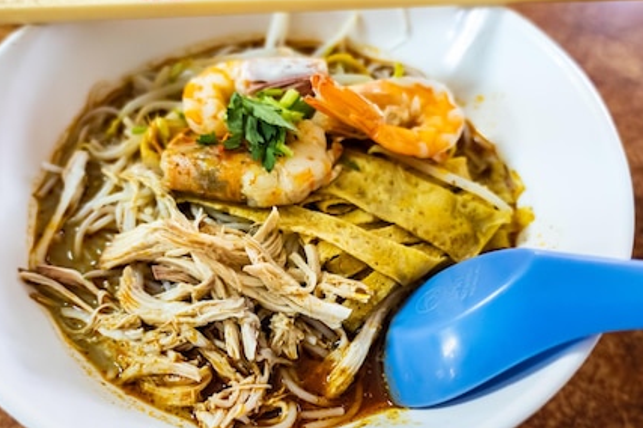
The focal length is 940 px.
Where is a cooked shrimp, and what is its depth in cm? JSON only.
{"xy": [249, 171], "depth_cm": 26.8}
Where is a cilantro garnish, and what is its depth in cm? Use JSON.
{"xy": [264, 124], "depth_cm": 26.8}
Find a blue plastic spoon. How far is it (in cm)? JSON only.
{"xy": [541, 315], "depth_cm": 22.6}
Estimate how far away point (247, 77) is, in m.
0.291
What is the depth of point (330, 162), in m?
0.274
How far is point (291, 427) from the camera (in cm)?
25.5
